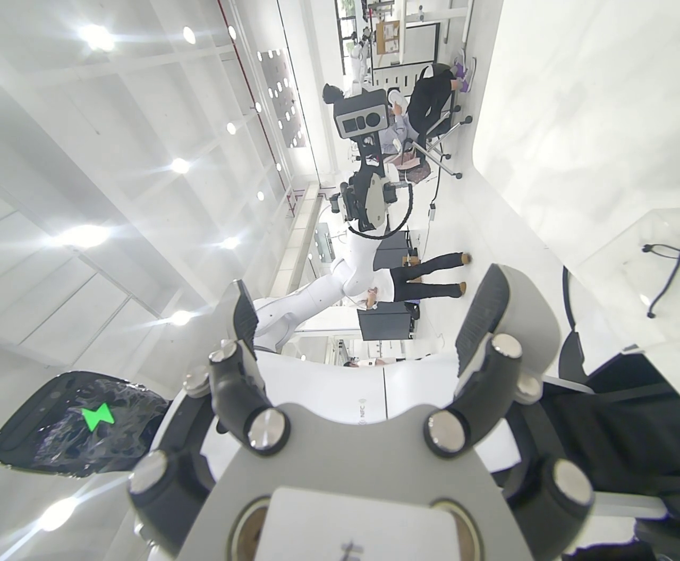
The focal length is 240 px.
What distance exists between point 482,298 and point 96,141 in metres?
4.874

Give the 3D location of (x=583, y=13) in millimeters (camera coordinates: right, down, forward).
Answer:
(262, -293, 275)

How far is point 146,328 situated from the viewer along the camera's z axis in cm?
375.3

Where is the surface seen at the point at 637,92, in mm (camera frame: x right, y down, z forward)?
(265, -163, 225)

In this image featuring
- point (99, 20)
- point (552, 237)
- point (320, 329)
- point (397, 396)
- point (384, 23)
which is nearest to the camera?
point (552, 237)

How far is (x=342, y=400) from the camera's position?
1.360 ft

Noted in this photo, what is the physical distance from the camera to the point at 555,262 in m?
1.230

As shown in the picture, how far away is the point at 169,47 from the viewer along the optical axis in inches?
155.12

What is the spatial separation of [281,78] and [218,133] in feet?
7.240

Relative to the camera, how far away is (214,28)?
4732 millimetres

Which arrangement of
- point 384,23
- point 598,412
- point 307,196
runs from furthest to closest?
point 307,196 → point 384,23 → point 598,412

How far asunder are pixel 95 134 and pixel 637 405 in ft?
17.008

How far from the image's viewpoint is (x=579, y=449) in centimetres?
51.4

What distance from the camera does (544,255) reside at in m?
1.314

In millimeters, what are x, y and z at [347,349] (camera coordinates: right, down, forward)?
(-335, 2199, 5996)

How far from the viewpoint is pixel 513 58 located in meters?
0.417

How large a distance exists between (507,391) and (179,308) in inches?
207.94

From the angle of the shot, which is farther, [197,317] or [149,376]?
[197,317]

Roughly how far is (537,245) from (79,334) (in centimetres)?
508.3

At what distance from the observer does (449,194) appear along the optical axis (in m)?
2.915

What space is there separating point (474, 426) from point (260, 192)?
6.502 meters

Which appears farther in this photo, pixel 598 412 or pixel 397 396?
pixel 598 412

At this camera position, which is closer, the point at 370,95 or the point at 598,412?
the point at 370,95
